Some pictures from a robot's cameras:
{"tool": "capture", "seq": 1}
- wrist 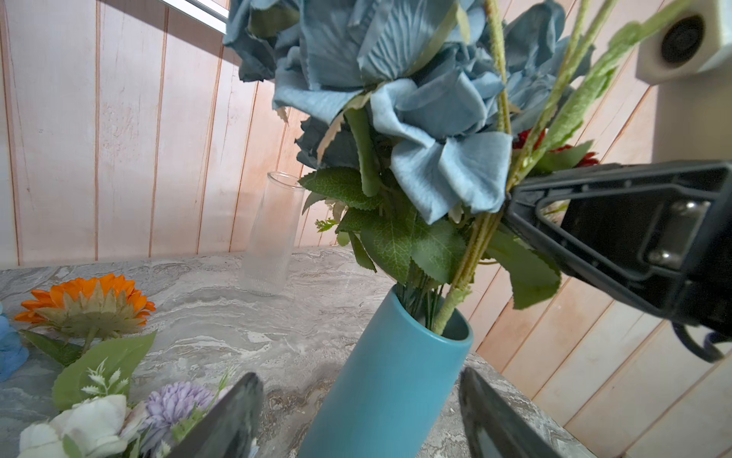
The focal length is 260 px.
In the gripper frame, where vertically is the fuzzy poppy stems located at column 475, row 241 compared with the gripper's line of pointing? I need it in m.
up: 0.020
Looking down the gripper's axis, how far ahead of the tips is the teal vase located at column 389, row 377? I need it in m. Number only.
0.063
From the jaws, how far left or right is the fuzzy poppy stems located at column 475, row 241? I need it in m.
right: 0.068
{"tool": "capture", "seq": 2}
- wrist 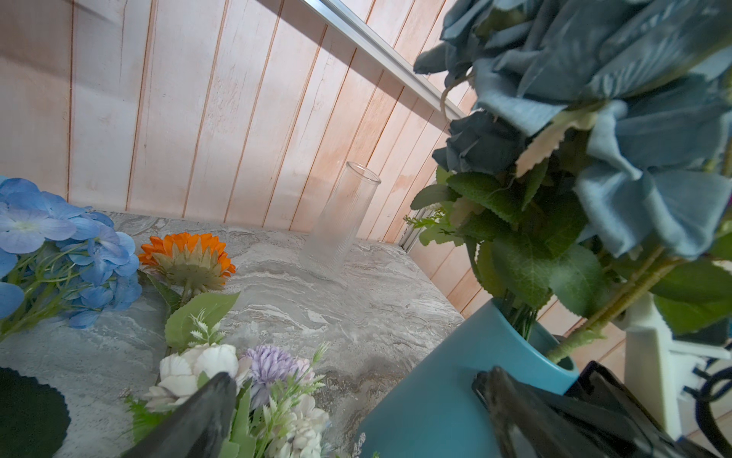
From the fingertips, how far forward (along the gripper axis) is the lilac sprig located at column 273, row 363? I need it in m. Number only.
0.090
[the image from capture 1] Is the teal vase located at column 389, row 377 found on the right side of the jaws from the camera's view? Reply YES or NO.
YES
